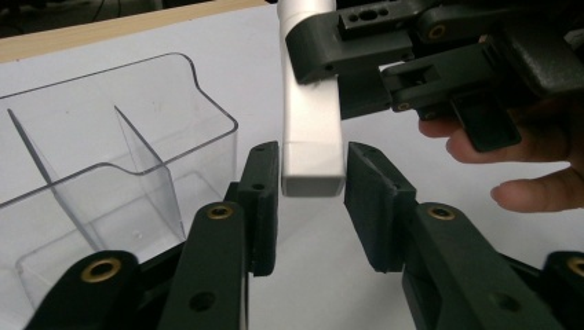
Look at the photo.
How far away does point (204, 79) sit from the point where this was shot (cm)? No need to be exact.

33 cm

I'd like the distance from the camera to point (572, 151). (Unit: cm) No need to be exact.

14 cm

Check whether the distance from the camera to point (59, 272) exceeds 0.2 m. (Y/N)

N

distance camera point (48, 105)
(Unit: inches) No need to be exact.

6 in

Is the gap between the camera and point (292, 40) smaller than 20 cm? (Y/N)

Y

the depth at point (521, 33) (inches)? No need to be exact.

4 in

